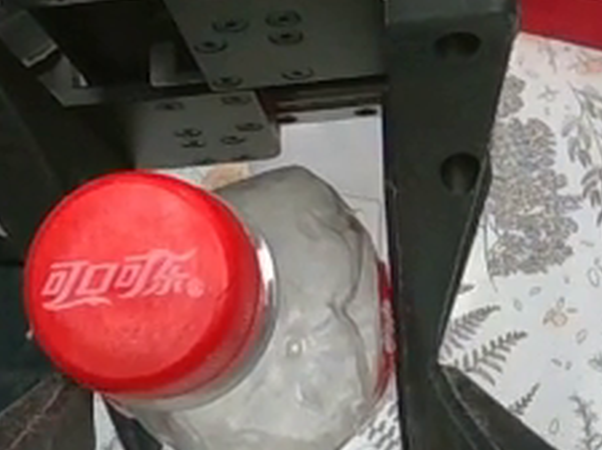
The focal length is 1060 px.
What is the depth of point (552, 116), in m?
0.60
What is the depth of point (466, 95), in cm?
19.0
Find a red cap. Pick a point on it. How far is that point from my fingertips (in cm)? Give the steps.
Where the fingertips would meet: at (256, 391), depth: about 14.9 cm
Red cap: at (143, 263), depth: about 12.9 cm
Ahead = object depth - fingertip depth = 12.9 - 14.9 = -2.0 cm
Right of the fingertips: about -1.4 cm
Down from the fingertips: about -1.8 cm
Total distance = sqrt(ahead^2 + right^2 + down^2) = sqrt((-2.0)^2 + (-1.4)^2 + (-1.8)^2) = 3.0 cm
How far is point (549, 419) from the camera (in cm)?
50.3
